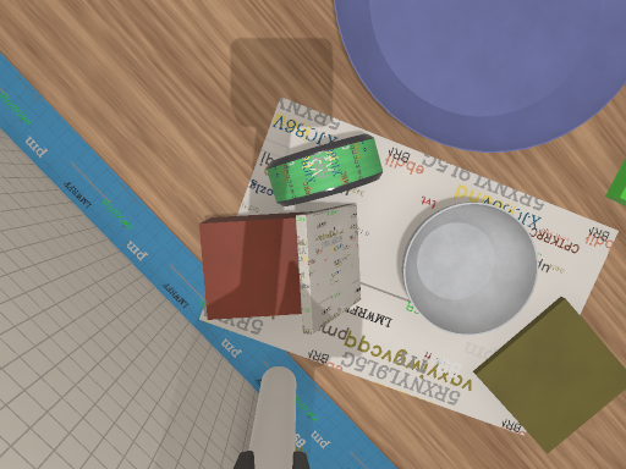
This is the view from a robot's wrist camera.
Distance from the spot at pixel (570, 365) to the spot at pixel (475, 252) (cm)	14
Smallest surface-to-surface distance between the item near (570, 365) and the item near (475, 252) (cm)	4
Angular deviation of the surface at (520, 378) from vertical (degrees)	90
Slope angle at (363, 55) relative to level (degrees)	39
